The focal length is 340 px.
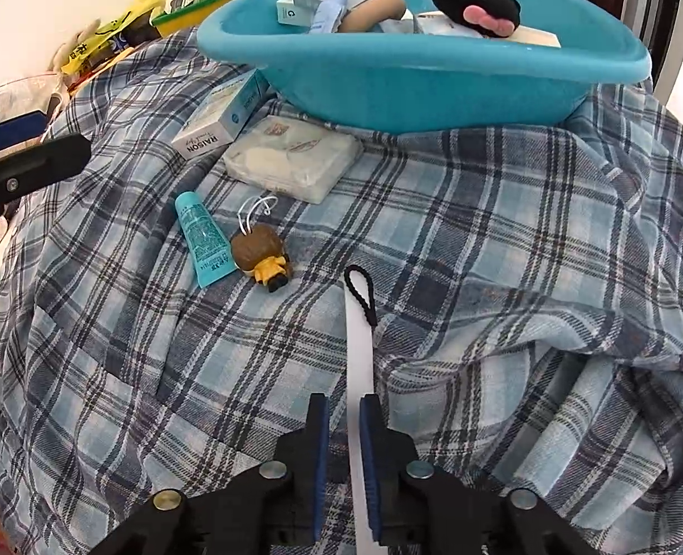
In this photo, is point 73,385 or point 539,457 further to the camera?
point 73,385

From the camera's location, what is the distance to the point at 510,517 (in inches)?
2.18

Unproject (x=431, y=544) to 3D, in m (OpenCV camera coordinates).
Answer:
(0.018, 0.051, 0.050)

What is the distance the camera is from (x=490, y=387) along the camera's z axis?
4.50 inches

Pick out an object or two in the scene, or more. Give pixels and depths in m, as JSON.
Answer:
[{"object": "teal tube", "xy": [203, 236], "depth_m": 0.189}, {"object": "brown-and-yellow figurine", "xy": [264, 256], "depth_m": 0.172}, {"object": "turquoise basin", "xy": [423, 83], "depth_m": 0.146}]

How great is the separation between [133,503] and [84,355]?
10.5cm

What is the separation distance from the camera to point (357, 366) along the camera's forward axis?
130mm

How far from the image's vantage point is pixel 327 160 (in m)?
0.197

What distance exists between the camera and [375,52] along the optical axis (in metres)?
0.113

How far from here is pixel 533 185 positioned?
167mm

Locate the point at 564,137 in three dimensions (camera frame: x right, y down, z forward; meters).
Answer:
(0.122, -0.081, 0.149)

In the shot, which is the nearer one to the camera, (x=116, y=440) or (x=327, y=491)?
(x=327, y=491)

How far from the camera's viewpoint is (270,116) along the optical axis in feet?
0.756

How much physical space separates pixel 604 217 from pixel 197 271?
22.6 cm

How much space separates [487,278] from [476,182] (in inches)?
2.58

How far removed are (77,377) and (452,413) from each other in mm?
220

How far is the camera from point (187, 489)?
0.126 meters

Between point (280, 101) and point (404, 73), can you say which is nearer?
point (404, 73)
